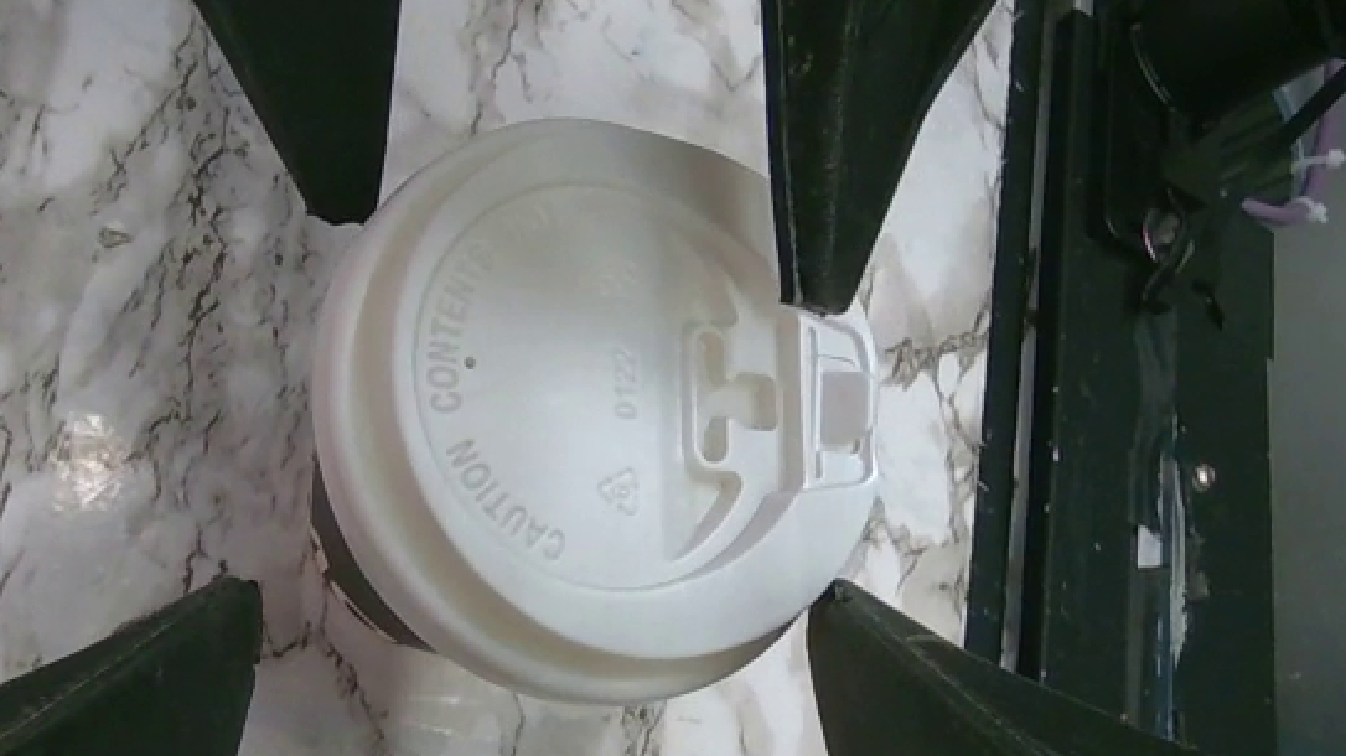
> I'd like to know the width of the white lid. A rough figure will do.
8 cm.
